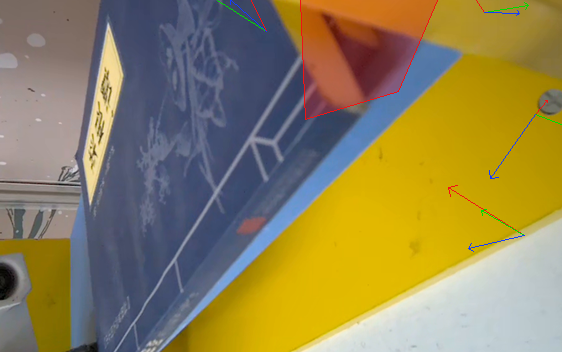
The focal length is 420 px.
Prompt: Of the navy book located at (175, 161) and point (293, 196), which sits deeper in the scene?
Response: the navy book located at (175, 161)

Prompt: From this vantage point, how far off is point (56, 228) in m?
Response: 0.819m

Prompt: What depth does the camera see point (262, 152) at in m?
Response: 0.085m

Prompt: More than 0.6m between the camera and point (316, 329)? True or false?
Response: false

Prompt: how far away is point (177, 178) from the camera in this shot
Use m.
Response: 0.116m

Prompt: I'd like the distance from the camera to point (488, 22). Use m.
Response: 0.076m

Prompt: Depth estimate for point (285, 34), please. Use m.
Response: 0.077m

